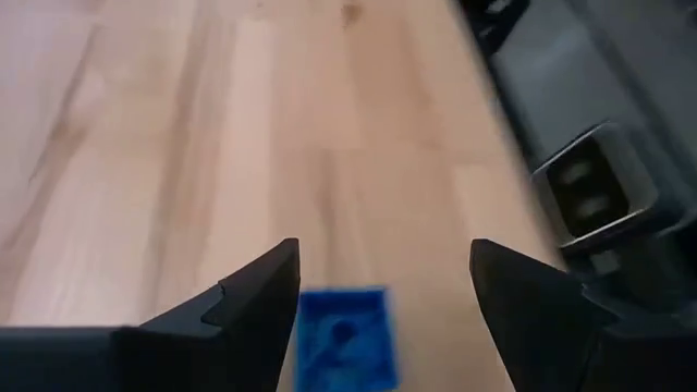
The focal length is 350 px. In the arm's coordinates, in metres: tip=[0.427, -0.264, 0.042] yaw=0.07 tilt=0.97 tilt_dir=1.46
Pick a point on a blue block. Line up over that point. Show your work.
Blue block: pixel (343, 338)
Spot straight below the gripper: (353, 299)
Gap right in the image: about -0.003 m
Gap up in the image: about -0.014 m
Image right, in the arm's axes = (cos(yaw), sin(yaw)) = (cos(0.07), sin(0.07)) = (0.998, 0.070)
Image up, in the arm's axes = (-sin(yaw), cos(yaw)) = (-0.070, 0.998)
Move = gap right * image right + gap up * image up = -0.003 * (0.998, 0.070) + (-0.014) * (-0.070, 0.998) = (-0.002, -0.014) m
Goal = tip + move = (0.427, -0.264) + (-0.002, -0.014) = (0.425, -0.278) m
Length of the move = sqrt((-0.002)^2 + (-0.014)^2) = 0.014 m
Lined up before the move (within 0.02 m)? 0.014 < 0.02, so yes
